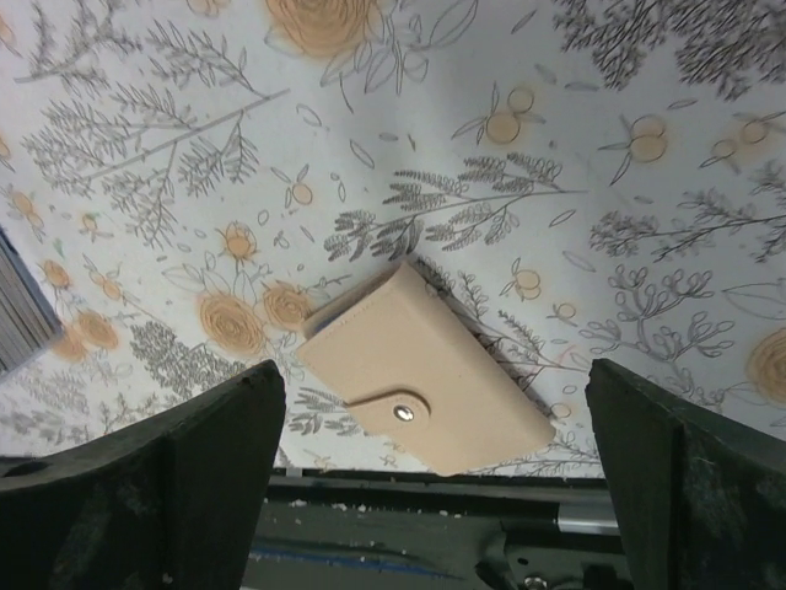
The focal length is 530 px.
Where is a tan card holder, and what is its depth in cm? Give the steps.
Pixel: (392, 350)
Endpoints: (341, 296), (489, 464)
Size in pixels = sqrt((489 - 341)**2 + (464 - 296)**2) = 224 px
Real size ~ 10.7 cm
Depth = focal length * real size / size in pixels = 530 * 10.7 / 224 = 25.3 cm
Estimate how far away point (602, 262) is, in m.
0.20
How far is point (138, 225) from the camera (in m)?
0.26
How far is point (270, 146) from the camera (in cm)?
21.4
